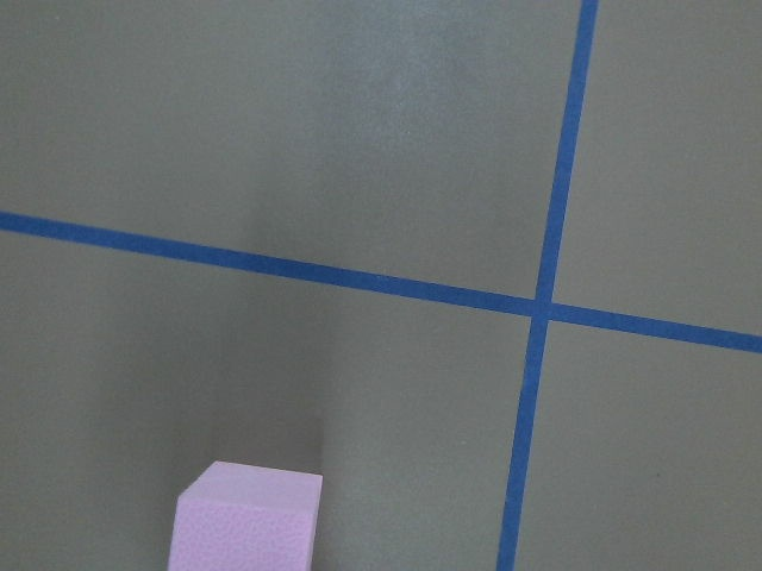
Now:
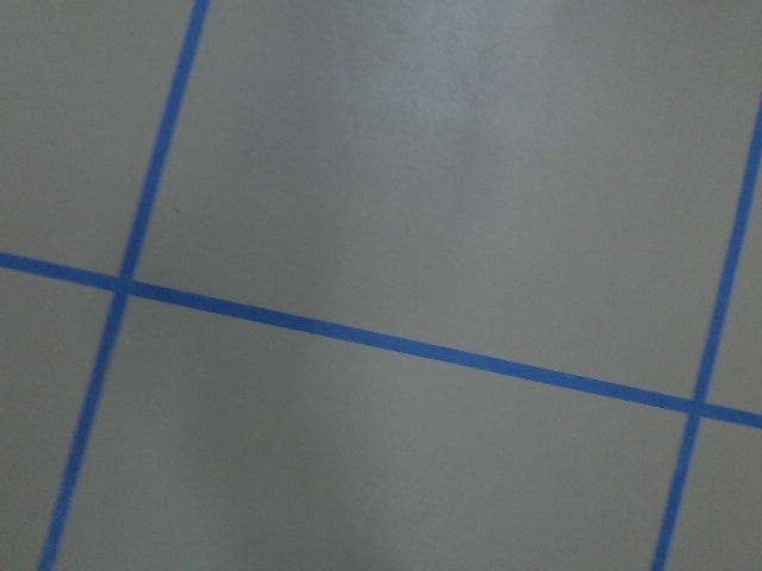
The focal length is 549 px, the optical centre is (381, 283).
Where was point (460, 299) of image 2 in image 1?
[248, 202]
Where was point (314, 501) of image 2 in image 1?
[88, 457]
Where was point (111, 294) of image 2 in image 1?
out of view
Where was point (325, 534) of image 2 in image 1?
[104, 497]
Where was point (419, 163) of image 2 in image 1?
[187, 47]
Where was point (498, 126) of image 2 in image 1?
out of view
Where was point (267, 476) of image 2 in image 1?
[27, 431]
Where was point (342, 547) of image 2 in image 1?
[125, 512]
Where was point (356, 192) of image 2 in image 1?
[114, 85]
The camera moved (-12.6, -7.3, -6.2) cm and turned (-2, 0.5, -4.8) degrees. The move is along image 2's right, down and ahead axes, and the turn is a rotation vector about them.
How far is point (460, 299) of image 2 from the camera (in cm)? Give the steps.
Same point in image 1: (248, 202)
Lens distortion: small
Without the rotation = (248, 202) rotated by (2, -0.5, 4.8) degrees = (250, 171)
Disparity in x = 250 − 460 = -210 px
Pixels from centre = 250 − 381 = -131 px
Depth = (focal length × move right − pixels from centre × move ahead) / disparity = (549 × (-12.6) − (-131) × (-6.2)) / (-210) = (-6917.4 − 812.2) / (-210) = -7729.6 / (-210) = 36.8 cm
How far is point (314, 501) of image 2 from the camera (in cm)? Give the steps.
Same point in image 1: (88, 457)
Lens distortion: small
Without the rotation = (88, 457) rotated by (2, -0.5, 4.8) degrees = (72, 412)
Disparity in x = 72 − 314 = -242 px
Pixels from centre = 72 − 381 = -309 px
Depth = (focal length × move right − pixels from centre × move ahead) / disparity = (549 × (-12.6) − (-309) × (-6.2)) / (-242) = (-6917.4 − 1915.8) / (-242) = -8833.2 / (-242) = 36.5 cm
